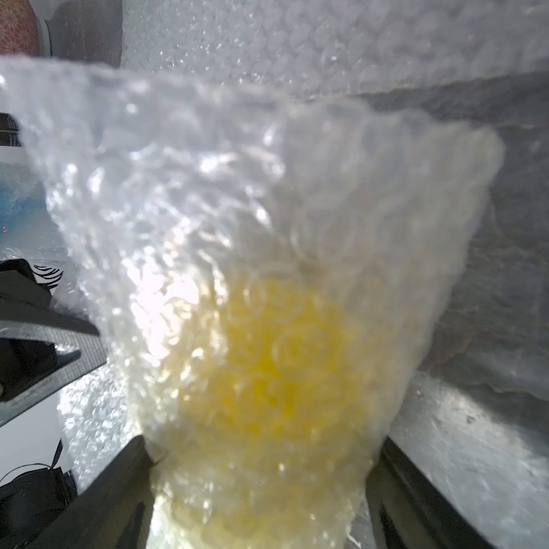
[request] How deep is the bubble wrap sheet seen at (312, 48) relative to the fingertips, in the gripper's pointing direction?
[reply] About 8.1 centimeters, forward only.
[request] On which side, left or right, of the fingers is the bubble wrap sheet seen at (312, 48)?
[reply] That's right.
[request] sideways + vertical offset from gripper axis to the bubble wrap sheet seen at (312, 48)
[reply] Move the gripper 1.9 centimeters to the right and 10.8 centimeters up.
